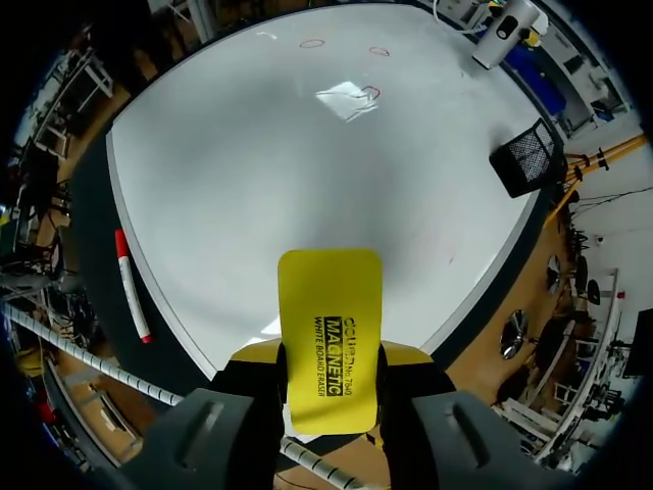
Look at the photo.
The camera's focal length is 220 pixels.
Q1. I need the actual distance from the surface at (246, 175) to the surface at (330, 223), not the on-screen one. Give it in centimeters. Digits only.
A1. 9.7

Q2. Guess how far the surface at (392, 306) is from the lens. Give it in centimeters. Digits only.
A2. 19.7

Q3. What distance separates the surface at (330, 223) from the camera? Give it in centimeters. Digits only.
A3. 19.7

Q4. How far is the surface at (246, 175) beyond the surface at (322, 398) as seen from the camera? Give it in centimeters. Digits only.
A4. 10.9

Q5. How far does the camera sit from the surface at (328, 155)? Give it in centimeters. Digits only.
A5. 20.3

